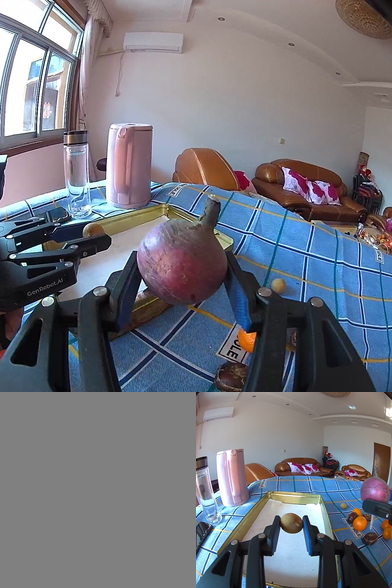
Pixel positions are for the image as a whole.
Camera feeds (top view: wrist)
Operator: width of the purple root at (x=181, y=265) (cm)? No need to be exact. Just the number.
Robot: 4
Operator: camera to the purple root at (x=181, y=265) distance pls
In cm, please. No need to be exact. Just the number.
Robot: 8
